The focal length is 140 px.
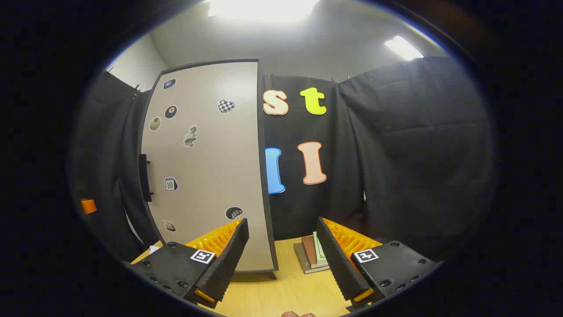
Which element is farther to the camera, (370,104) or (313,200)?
(313,200)

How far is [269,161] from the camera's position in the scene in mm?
943

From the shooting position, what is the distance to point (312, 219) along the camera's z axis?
1.023 metres

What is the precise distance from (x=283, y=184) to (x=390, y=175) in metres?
0.686

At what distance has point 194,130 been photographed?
30.6 centimetres

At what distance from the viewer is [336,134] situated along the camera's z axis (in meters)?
0.908

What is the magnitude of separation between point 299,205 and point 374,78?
113.2cm

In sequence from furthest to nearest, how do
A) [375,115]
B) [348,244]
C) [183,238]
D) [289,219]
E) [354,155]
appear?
[289,219] > [354,155] > [375,115] > [183,238] > [348,244]

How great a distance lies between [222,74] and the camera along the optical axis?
321 mm

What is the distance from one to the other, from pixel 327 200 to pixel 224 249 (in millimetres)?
948

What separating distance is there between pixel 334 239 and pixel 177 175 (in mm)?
373

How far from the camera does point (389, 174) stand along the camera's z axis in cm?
53.8

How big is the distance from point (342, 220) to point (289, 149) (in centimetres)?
65.6

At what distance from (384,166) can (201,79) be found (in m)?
0.846

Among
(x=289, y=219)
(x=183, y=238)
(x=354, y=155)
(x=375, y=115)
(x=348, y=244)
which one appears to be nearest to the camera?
(x=348, y=244)

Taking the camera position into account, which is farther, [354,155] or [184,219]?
[354,155]

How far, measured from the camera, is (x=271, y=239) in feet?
1.170

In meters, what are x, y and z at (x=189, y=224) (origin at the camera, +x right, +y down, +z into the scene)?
(-0.257, 0.197, 0.296)

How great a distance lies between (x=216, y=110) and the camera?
0.320 metres

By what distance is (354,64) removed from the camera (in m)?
0.861

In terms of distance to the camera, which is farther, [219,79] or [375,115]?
[375,115]

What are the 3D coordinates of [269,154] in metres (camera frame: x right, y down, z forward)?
(-0.086, -0.055, 0.947)

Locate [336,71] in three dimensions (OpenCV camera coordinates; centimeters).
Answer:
(51.7, -98.1, 102.1)
